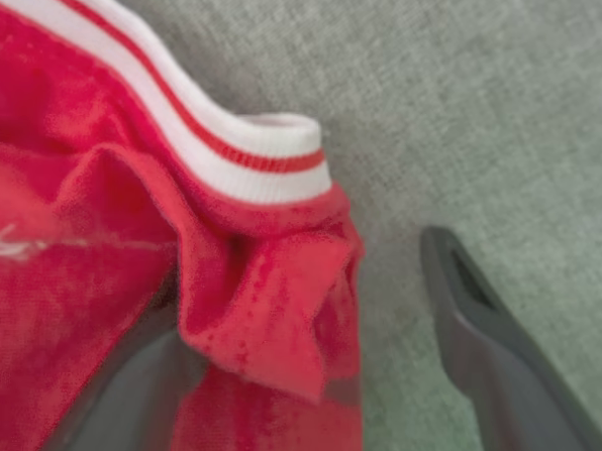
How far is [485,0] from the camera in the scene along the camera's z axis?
77mm

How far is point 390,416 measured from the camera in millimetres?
96

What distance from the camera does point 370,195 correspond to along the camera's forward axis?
0.086m

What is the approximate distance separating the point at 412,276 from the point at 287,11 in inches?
1.99

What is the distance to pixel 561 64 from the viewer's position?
0.079 meters

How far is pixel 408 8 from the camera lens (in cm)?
7.8

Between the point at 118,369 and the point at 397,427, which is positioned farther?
the point at 397,427

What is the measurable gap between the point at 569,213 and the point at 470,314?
27 millimetres

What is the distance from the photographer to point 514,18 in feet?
0.254

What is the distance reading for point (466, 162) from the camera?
84 millimetres

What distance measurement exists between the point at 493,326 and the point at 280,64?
2.16 inches

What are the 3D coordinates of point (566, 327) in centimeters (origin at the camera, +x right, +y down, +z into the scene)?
(5.0, 1.9, 9.0)

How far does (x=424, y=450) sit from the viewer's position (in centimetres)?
9.7

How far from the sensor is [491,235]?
0.284ft

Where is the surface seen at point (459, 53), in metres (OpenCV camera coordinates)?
(0.026, -0.028, 0.079)

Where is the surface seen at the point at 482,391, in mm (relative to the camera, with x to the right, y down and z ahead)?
(28, 26, 76)

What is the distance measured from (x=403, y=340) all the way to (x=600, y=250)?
0.129 feet

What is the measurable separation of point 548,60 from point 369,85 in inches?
1.18
